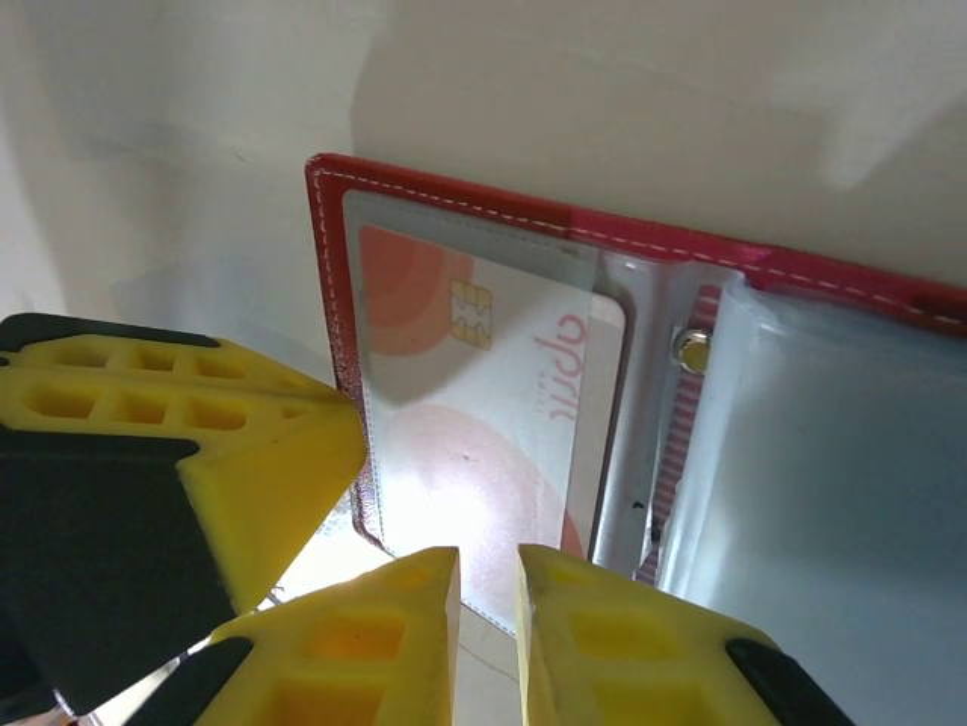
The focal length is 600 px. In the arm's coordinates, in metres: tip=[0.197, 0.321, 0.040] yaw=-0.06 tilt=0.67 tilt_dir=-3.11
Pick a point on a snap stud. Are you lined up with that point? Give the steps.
Snap stud: at (694, 353)
Where the gripper would land if lowered straight down: (552, 511)
Error right in the image ≈ 0.019 m
Error up in the image ≈ 0.038 m
Image right, in the arm's axes = (cos(yaw), sin(yaw)) = (cos(-0.06), sin(-0.06)) = (0.998, -0.060)
Image up, in the arm's axes = (-sin(yaw), cos(yaw)) = (0.060, 0.998)
Move = error right · image right + error up · image up = 0.019 · (0.998, -0.060) + 0.038 · (0.060, 0.998) = (0.021, 0.037) m
Target = tip + move = (0.197, 0.321) + (0.021, 0.037) = (0.218, 0.358) m
Distance to move = √(0.021² + 0.037²) = 0.043 m
Lined up (within 0.02 m)? 0.043 ≥ 0.02, so no
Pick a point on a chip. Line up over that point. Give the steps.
Chip: at (472, 315)
Where the gripper would land if lowered straight down: (552, 511)
Error right in the image ≈ -0.018 m
Error up in the image ≈ 0.034 m
Image right, in the arm's axes = (cos(yaw), sin(yaw)) = (cos(-0.06), sin(-0.06)) = (0.998, -0.060)
Image up, in the arm's axes = (-sin(yaw), cos(yaw)) = (0.060, 0.998)
Move = error right · image right + error up · image up = -0.018 · (0.998, -0.060) + 0.034 · (0.060, 0.998) = (-0.016, 0.035) m
Target = tip + move = (0.197, 0.321) + (-0.016, 0.035) = (0.181, 0.356) m
Distance to move = √((-0.016)² + 0.035²) = 0.038 m
Already lined up (within 0.02 m)? 0.038 ≥ 0.02, so no
